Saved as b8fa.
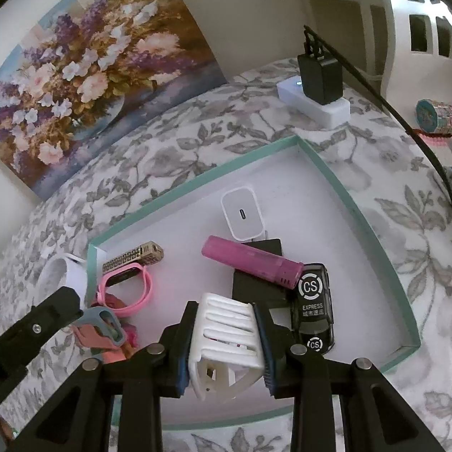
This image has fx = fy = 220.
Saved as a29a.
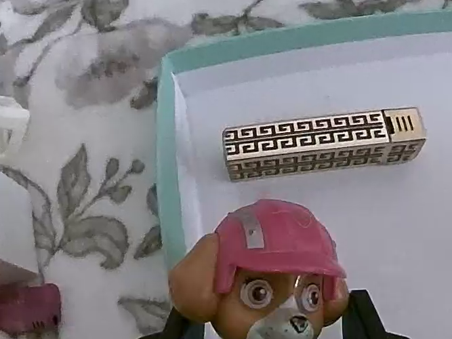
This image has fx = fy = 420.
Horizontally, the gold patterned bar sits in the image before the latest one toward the left.
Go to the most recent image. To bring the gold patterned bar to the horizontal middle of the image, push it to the left.
